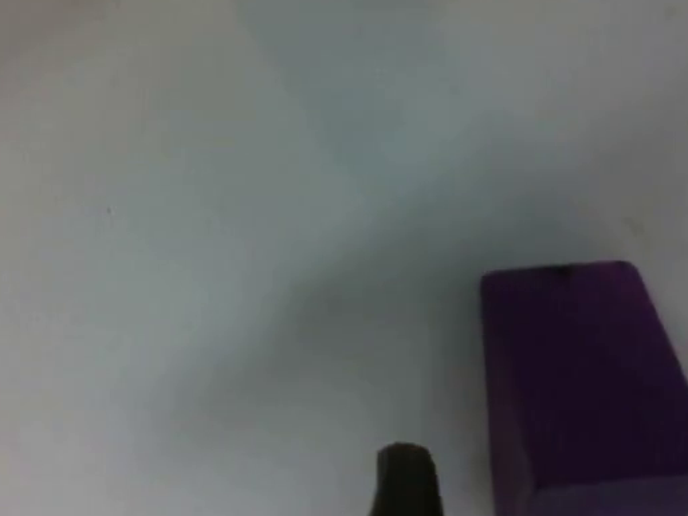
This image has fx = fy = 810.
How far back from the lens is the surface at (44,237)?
144 millimeters

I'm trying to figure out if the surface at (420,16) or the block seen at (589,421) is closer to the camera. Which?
the block seen at (589,421)

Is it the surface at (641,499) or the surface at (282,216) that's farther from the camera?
the surface at (282,216)

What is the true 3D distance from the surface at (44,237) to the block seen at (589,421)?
97 millimeters

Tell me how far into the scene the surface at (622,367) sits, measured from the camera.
133 millimeters

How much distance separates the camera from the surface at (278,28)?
147 millimeters

